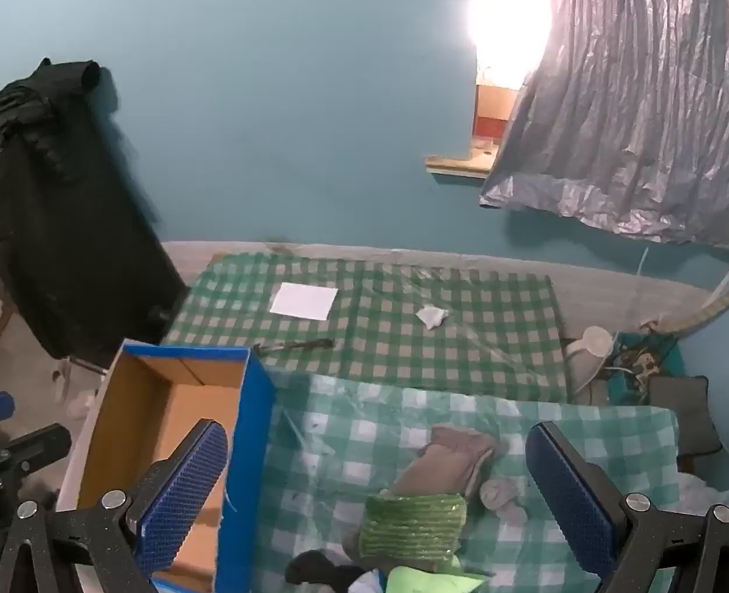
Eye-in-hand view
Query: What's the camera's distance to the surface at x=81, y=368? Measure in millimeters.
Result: about 1395 millimeters
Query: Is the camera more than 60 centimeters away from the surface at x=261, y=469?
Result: no
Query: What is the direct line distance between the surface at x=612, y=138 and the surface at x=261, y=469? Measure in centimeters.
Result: about 91.7 centimeters
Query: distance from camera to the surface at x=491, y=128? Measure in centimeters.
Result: about 81.4 centimeters
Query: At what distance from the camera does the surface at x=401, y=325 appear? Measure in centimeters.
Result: about 97.0 centimeters
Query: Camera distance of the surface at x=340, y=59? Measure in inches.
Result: about 26.2 inches
